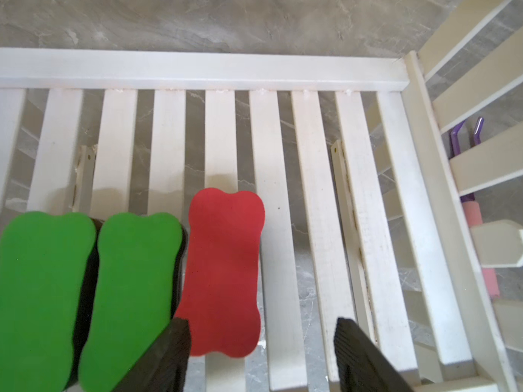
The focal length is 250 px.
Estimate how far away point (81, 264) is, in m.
0.111
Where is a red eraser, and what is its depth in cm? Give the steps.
Pixel: (219, 310)
Edge pixels: (185, 271), (257, 274)
Size in the image = √((257 - 185)² + (274 - 271)²) = 72 px
Actual size ≈ 3.3 cm
Distance = focal length × actual size / size in the image = 250 × 3.3 / 72 = 11.5 cm
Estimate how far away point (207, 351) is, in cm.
10.7
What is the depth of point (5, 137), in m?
0.142
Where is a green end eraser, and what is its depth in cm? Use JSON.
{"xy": [18, 365], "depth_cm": 9.8}
